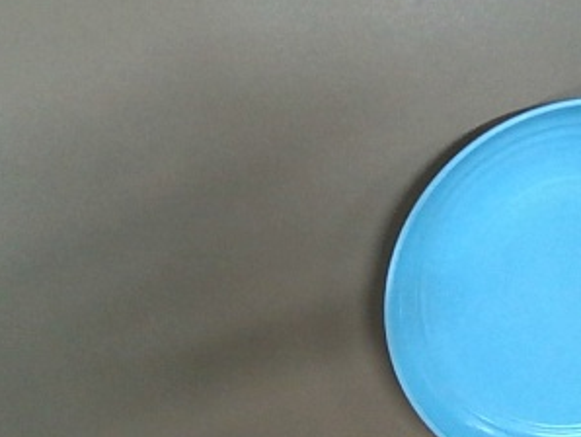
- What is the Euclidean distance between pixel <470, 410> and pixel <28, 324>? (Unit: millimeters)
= 226
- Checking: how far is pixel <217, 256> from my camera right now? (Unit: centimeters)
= 37.8
